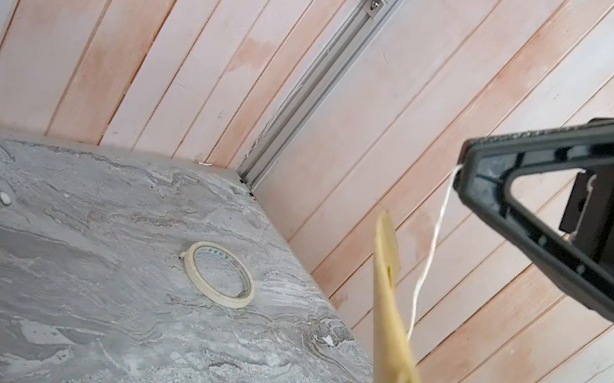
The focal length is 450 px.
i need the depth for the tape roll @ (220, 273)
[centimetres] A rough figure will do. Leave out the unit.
57
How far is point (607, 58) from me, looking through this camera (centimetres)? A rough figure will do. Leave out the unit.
61
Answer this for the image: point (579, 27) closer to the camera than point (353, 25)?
Yes
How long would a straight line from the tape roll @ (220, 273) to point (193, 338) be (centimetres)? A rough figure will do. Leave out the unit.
12
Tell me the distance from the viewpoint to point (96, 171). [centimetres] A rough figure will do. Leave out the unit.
56
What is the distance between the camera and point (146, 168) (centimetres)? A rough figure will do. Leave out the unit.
63
